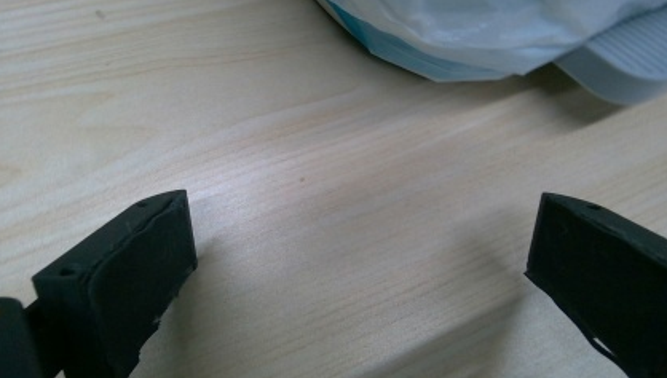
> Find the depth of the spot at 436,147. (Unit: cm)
11.9
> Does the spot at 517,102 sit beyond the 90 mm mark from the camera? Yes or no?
yes
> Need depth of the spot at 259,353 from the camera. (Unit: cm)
8.6
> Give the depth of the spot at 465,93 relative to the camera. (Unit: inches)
5.2
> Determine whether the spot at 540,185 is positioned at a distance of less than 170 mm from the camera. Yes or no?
yes
